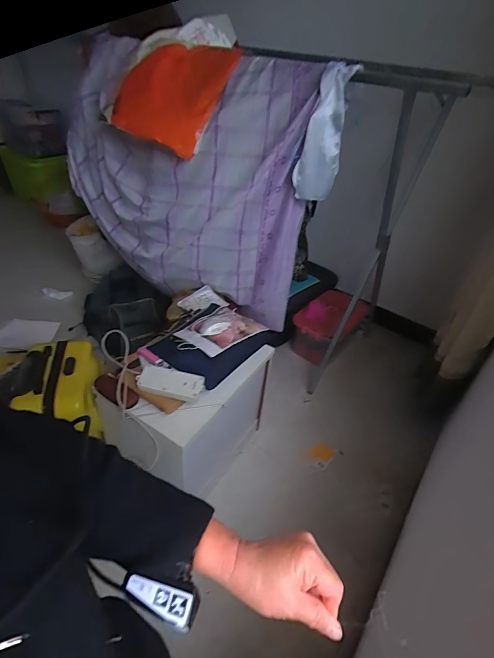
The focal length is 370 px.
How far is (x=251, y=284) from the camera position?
1.627 m

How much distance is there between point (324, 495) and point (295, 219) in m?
1.091

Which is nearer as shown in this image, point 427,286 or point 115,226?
point 115,226

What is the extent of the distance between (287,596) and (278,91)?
1710mm

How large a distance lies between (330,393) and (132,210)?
3.869 ft

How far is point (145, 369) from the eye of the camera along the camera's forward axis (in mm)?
1064

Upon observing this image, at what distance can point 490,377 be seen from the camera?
1.368 m

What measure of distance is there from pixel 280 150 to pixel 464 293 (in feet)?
2.947

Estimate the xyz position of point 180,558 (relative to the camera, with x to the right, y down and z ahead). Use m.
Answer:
(-0.061, 0.210, 0.341)

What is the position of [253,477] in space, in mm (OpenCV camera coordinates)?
(27, 598, 1497)

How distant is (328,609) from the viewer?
1.109 ft

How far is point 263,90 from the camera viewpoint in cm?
161.4

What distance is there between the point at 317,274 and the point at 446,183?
0.753 metres

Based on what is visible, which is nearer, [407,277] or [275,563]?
[275,563]

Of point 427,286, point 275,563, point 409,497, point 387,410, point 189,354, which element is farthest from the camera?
point 427,286

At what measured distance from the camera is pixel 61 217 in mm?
2381

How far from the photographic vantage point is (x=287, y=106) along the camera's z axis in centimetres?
150.4

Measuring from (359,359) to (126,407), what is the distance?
3.898 feet

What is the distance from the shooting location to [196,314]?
133.5 centimetres

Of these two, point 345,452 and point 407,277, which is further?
point 407,277

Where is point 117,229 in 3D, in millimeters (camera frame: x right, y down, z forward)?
(-564, -434, 1621)

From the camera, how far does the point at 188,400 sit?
103.0 cm

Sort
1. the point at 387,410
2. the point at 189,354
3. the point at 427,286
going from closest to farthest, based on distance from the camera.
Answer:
the point at 189,354, the point at 387,410, the point at 427,286
